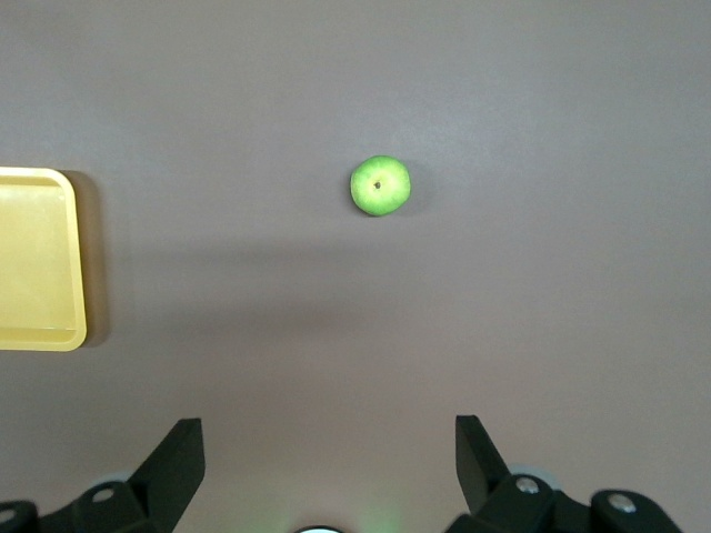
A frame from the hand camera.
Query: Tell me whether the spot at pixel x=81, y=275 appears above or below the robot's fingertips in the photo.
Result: The spot at pixel x=81, y=275 appears above the robot's fingertips in the photo.
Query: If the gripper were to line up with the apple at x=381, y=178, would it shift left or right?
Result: Right for the apple at x=381, y=178.
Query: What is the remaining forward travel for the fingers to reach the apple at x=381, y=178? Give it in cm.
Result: I'd say 38.8 cm.
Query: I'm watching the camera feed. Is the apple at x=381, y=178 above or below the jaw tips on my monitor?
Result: In the picture, the apple at x=381, y=178 is above the jaw tips.
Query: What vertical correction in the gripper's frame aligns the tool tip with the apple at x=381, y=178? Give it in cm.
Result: Move 12.8 cm up.
